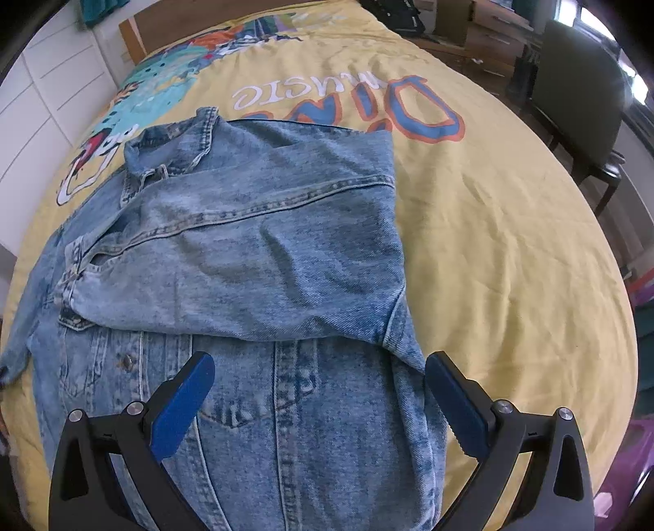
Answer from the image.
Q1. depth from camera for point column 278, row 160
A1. 23.5 cm

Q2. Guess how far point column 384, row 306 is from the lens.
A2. 15.8 cm

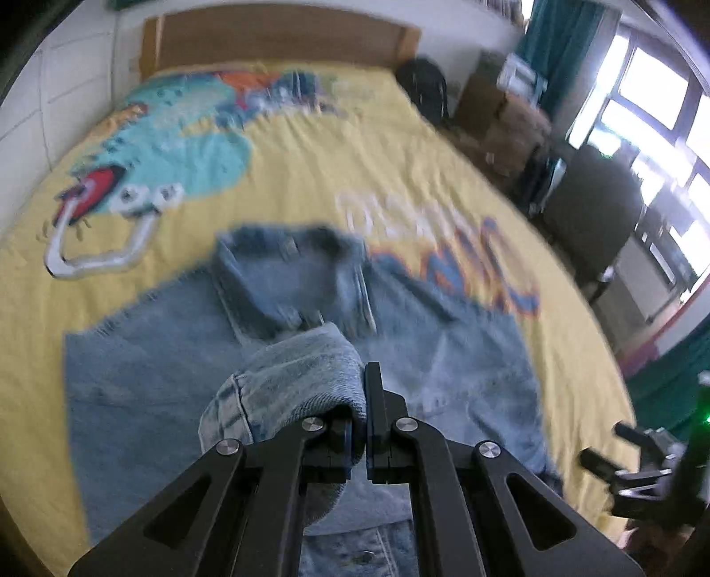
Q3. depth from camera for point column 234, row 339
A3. 22.2 cm

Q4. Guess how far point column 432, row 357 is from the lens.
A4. 26.4 cm

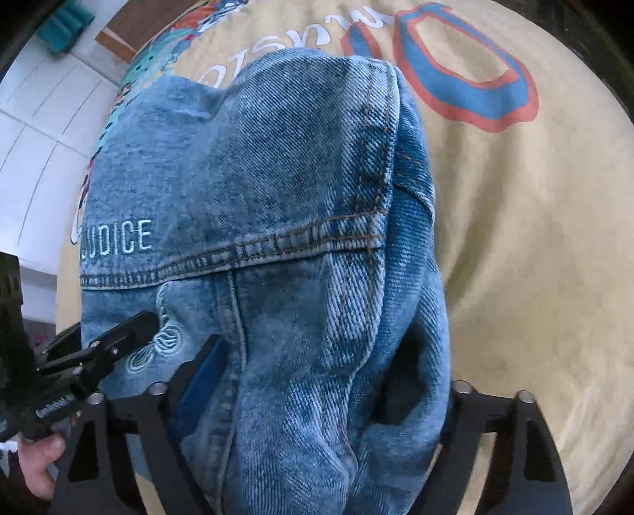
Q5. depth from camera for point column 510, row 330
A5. 7.5 cm

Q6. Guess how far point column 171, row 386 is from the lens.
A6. 7.0 cm

